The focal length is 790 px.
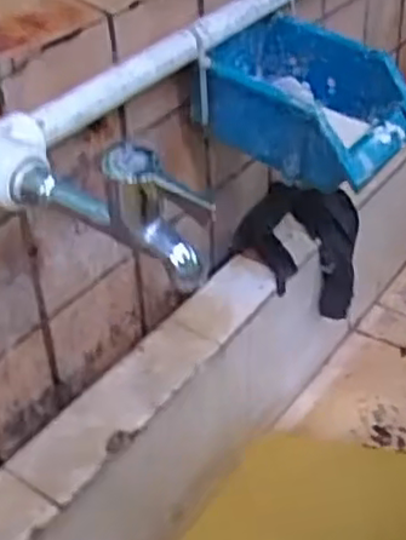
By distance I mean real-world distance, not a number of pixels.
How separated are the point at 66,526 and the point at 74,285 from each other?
171mm

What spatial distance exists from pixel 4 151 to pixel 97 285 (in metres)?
0.204

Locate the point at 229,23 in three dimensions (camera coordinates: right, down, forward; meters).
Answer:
(0.021, -0.197, 0.619)

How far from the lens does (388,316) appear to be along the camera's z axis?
3.214ft

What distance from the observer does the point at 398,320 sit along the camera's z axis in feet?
3.197

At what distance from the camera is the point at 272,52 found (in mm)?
714

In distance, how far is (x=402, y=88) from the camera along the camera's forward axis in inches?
25.69

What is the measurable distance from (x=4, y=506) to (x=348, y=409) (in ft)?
1.357

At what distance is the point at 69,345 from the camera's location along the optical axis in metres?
0.665

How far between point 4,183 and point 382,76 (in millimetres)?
349

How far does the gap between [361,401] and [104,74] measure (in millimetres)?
499

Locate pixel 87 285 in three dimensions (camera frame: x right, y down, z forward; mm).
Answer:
(-90, 11, 643)

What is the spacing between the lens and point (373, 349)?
3.084ft

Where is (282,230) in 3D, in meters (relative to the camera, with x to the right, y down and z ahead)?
(0.083, -0.041, 0.813)

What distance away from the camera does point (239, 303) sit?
2.396ft

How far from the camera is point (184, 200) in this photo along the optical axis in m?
0.403

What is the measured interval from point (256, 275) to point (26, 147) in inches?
12.94

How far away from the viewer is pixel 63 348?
66.0cm
